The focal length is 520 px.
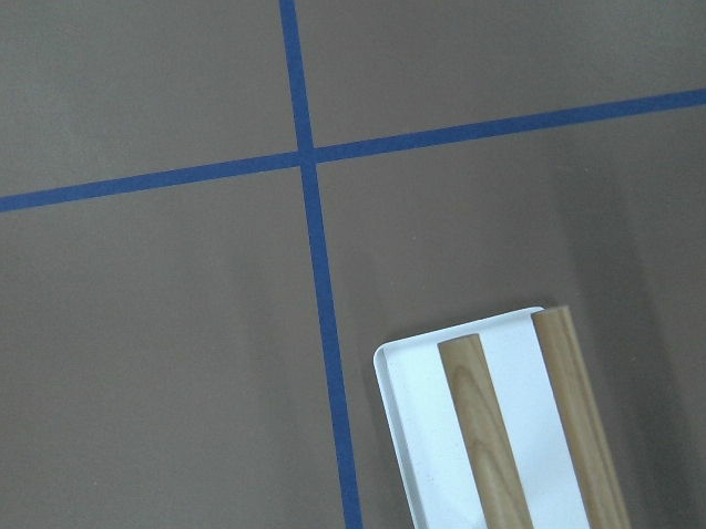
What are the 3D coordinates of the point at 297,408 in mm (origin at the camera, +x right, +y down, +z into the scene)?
(-33, 85, 304)

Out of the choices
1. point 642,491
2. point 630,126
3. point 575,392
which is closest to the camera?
point 575,392

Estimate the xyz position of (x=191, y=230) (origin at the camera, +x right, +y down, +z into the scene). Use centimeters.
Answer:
(-10.1, -2.1, 32.1)

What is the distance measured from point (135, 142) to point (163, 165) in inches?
0.97

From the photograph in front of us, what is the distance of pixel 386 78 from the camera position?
1.062ft

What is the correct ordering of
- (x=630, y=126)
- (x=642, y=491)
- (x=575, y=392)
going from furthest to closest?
(x=630, y=126)
(x=642, y=491)
(x=575, y=392)

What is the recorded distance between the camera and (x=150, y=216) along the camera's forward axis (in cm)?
32.5

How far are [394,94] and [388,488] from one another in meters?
0.236

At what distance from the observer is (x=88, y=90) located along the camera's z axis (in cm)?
33.8

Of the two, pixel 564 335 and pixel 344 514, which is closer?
pixel 564 335

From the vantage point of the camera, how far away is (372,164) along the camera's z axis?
31.8cm

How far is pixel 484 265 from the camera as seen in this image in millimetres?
305

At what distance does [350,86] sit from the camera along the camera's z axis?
325mm

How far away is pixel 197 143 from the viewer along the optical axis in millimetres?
328

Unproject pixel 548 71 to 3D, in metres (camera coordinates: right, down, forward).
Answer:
(0.120, -0.119, 0.316)

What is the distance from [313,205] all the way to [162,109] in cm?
11.8

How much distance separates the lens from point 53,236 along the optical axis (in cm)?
32.8

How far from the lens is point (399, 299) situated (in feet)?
1.007

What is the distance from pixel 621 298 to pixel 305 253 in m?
0.187

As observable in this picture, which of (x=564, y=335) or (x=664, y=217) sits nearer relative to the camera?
(x=564, y=335)

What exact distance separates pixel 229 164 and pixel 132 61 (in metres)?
0.098

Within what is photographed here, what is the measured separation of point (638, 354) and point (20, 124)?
41.1 cm

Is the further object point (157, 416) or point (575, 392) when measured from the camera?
point (157, 416)
